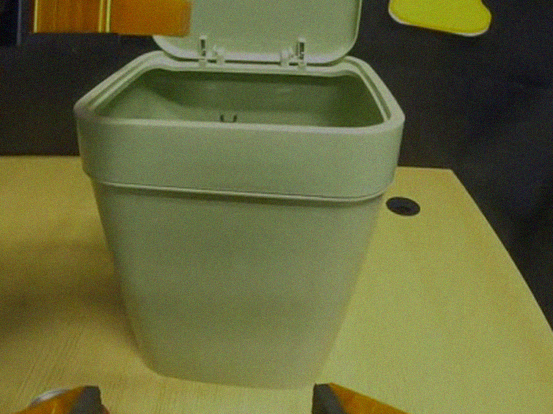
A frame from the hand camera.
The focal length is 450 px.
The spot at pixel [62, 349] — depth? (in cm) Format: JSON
{"answer_cm": 38.0}
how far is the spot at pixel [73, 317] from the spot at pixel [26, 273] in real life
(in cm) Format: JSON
{"answer_cm": 11.2}
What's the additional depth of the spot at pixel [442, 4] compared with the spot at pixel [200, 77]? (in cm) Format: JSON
{"answer_cm": 12.6}
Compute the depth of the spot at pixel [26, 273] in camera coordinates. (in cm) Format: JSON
{"answer_cm": 47.2}
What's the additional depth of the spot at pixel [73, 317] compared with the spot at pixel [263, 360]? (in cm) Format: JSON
{"answer_cm": 8.6}
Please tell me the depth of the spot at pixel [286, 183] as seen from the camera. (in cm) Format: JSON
{"answer_cm": 23.2}
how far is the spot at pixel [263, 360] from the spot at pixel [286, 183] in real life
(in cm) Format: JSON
{"answer_cm": 18.3}
